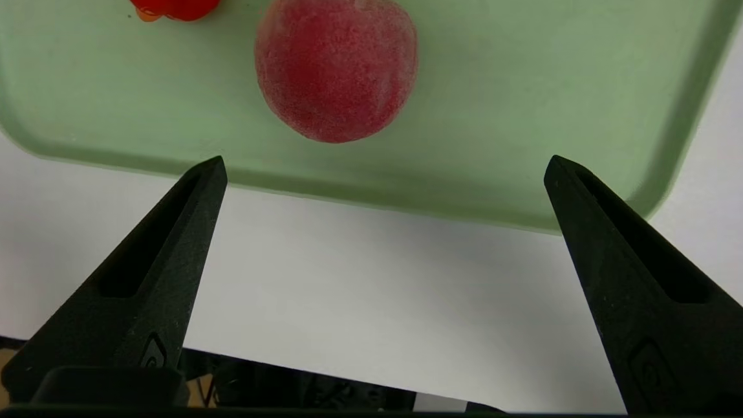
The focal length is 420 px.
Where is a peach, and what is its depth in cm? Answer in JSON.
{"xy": [337, 32], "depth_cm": 14.5}
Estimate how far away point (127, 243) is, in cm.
8.4
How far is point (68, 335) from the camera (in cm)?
6.5
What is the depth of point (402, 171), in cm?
23.6
